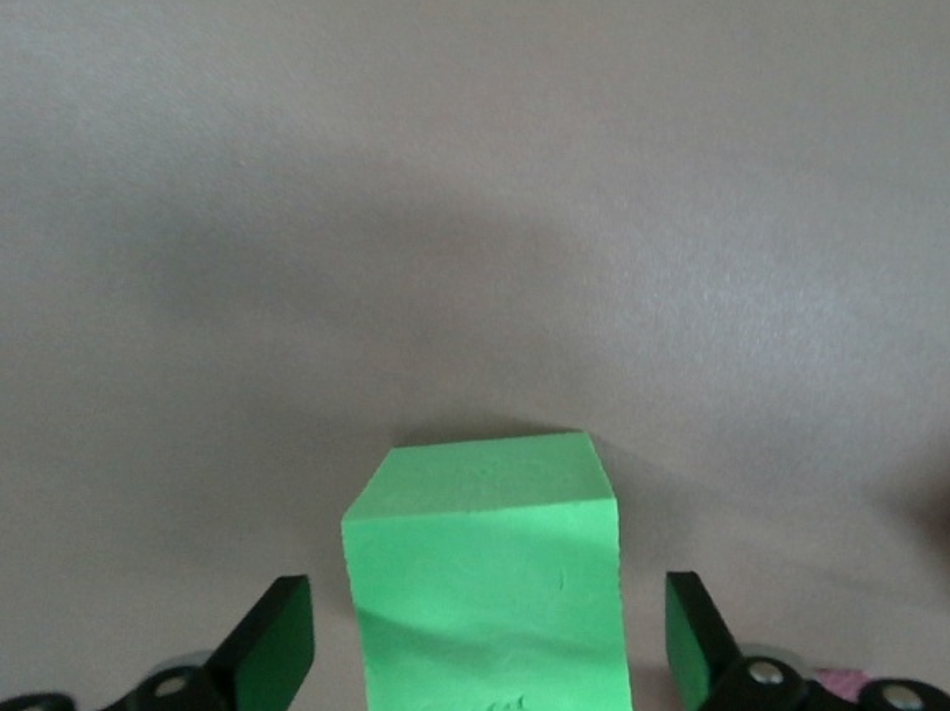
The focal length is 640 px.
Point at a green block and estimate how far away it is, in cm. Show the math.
Pixel: (481, 543)
Endpoints: (356, 606), (617, 586)
Span in the image = sqrt((617 - 356)^2 + (606 - 586)^2) = 262 px
Physical span ≈ 5.8 cm
Distance = focal length * physical span / span in the image = 640 * 5.8 / 262 = 14.2 cm
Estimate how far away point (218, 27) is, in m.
0.181
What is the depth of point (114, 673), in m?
0.205
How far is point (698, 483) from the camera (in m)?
0.200
